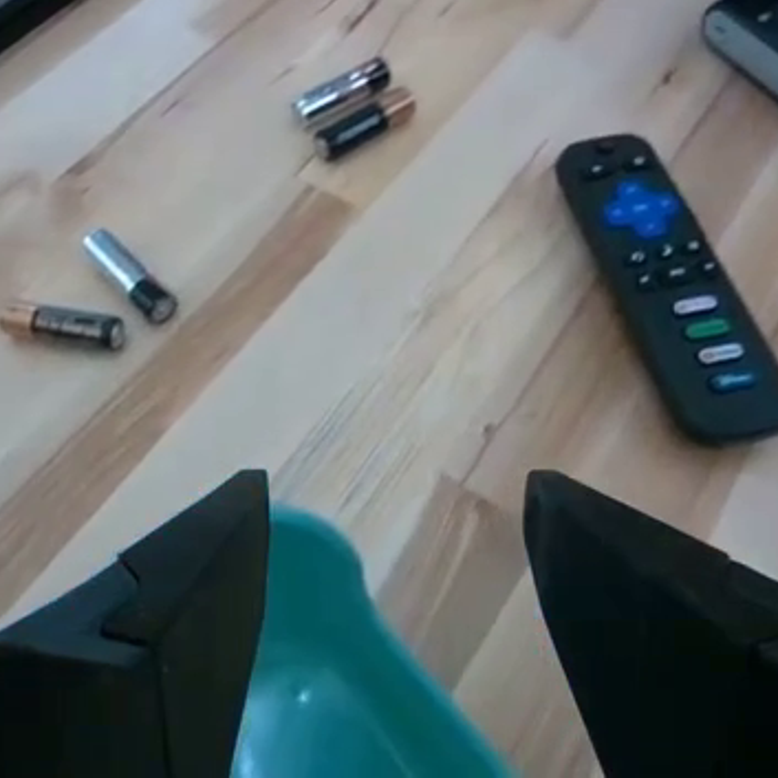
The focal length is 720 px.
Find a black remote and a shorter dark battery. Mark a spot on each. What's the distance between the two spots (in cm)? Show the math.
Black remote: at (710, 362), depth ≈ 24.1 cm
Shorter dark battery: at (93, 329), depth ≈ 27.3 cm
Difference in the image plane ≈ 22.0 cm
Depth difference = 27.3 - 24.1 = 3.2 cm
Total distance = √(difference in the image plane² + depth difference²) = √(22.0² + 3.2²) = 22.2 cm
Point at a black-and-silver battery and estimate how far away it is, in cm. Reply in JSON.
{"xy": [109, 252], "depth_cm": 29.2}
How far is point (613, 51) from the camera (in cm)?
35.0
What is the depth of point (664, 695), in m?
0.066
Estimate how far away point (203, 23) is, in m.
0.379
